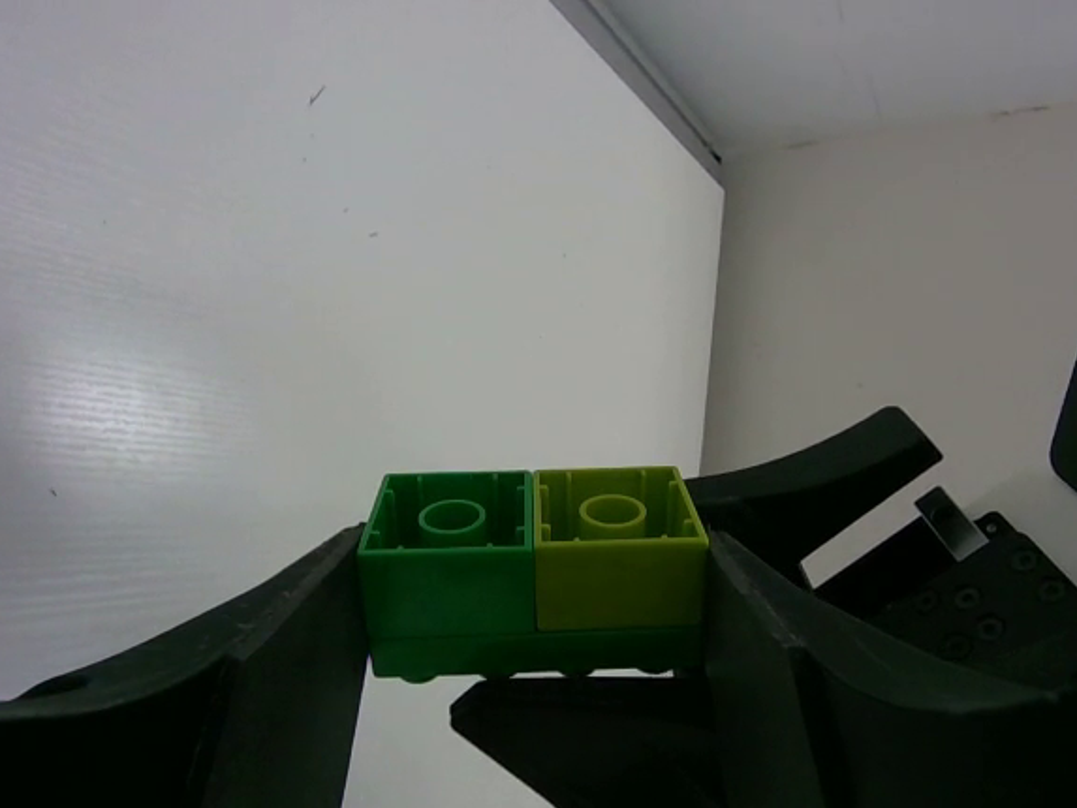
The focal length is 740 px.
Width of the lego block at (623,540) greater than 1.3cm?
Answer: Yes
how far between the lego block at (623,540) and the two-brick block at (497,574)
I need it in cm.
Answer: approx 2.3cm
